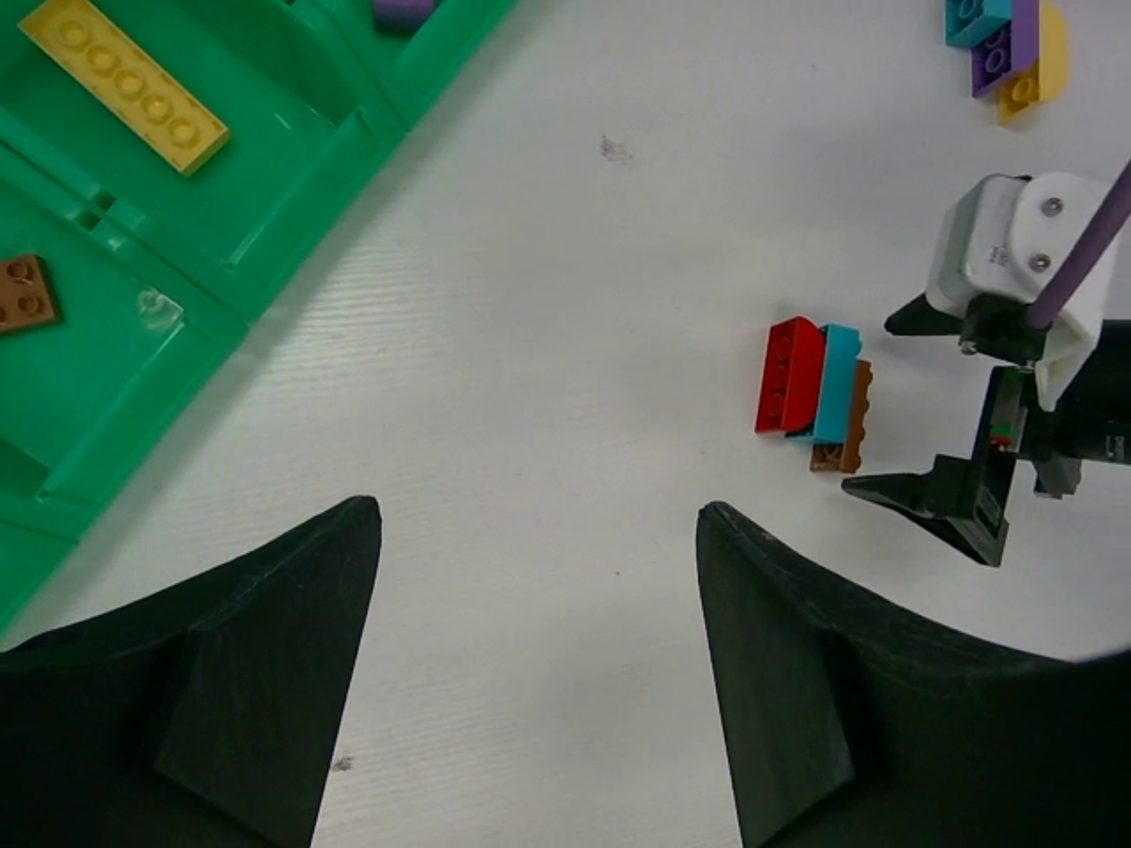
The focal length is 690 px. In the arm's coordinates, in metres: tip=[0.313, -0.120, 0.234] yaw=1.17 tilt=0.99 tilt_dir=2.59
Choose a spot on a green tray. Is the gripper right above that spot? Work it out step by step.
Green tray: pixel (163, 260)
Where the gripper would land: (455, 505)
Offset right in the picture: about -0.124 m
Offset up in the picture: about 0.097 m
Picture right, in the arm's axes = (cos(yaw), sin(yaw)) = (cos(1.17), sin(1.17)) = (0.390, 0.921)
Picture up, in the arm's axes = (-sin(yaw), cos(yaw)) = (-0.921, 0.390)
Move = offset right * picture right + offset up * picture up = -0.124 * (0.390, 0.921) + 0.097 * (-0.921, 0.390) = (-0.138, -0.076) m
Target = tip + move = (0.313, -0.120) + (-0.138, -0.076) = (0.175, -0.196) m
Distance to move = sqrt((-0.138)^2 + (-0.076)^2) = 0.158 m
Lined up (within 0.02 m)? 0.158 >= 0.02, so no
